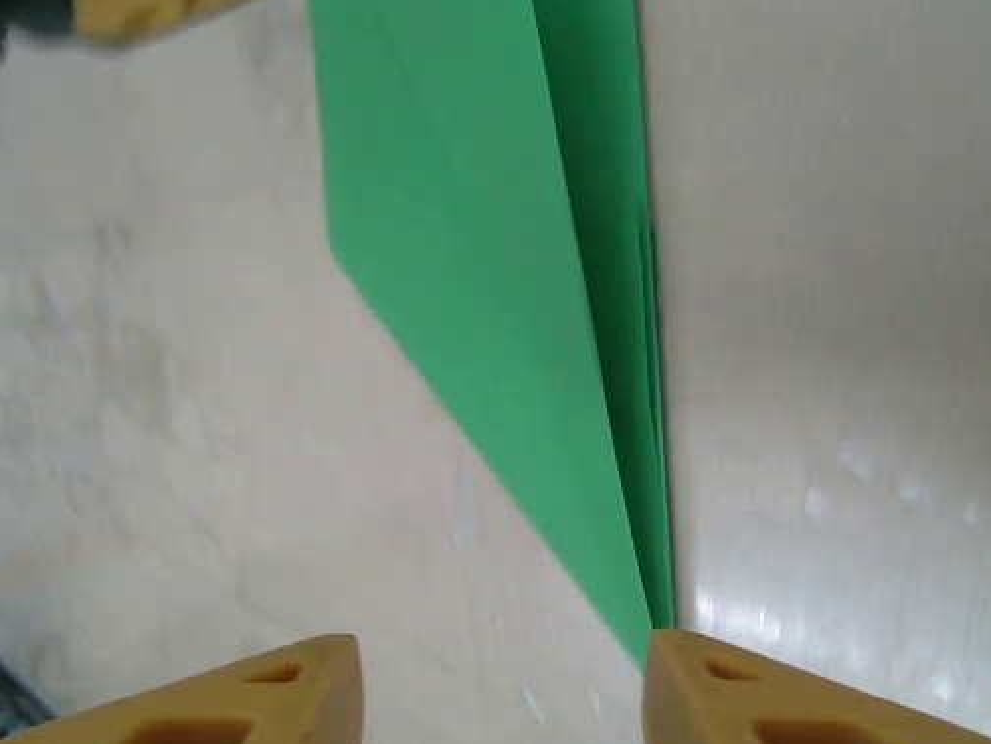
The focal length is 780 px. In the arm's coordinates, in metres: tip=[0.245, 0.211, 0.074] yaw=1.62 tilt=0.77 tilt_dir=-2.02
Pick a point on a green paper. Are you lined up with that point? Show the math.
Green paper: pixel (485, 143)
Spot straight below the gripper: (737, 535)
Error right in the image ≈ -0.059 m
Error up in the image ≈ 0.076 m
Image right, in the arm's axes = (cos(yaw), sin(yaw)) = (cos(1.62), sin(1.62)) = (-0.049, 0.999)
Image up, in the arm's axes = (-sin(yaw), cos(yaw)) = (-0.999, -0.049)
Move = error right · image right + error up · image up = -0.059 · (-0.049, 0.999) + 0.076 · (-0.999, -0.049) = (-0.073, -0.063) m
New position = tip + move = (0.245, 0.211) + (-0.073, -0.063) = (0.172, 0.148) m
Distance to move = √((-0.073)² + (-0.063)²) = 0.096 m
Lined up (within 0.02 m)? 0.096 ≥ 0.02, so no
